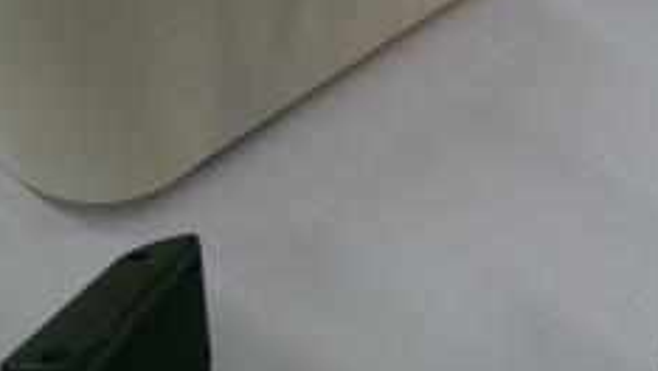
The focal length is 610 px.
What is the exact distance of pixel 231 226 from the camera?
152 mm

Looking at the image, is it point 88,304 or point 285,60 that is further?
point 285,60

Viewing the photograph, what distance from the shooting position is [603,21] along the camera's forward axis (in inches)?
9.95

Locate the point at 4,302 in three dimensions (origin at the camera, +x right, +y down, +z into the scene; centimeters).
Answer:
(-6.6, 2.4, 13.1)

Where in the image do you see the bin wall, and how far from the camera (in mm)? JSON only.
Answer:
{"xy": [144, 12], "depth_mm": 111}

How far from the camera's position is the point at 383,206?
0.540ft

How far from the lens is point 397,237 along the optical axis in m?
0.159

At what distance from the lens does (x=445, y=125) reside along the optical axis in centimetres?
19.1

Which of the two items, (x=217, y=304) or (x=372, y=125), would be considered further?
(x=372, y=125)

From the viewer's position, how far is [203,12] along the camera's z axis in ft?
0.403

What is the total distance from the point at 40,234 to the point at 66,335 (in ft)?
0.273

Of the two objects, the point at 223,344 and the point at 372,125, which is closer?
the point at 223,344

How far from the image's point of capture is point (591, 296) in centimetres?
15.7

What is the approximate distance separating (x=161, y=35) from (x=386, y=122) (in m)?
0.085

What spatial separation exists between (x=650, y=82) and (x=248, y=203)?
169 millimetres

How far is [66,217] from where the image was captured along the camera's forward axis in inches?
5.79

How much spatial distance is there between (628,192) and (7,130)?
0.558 ft

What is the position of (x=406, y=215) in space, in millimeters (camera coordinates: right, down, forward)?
(21, 8, 164)
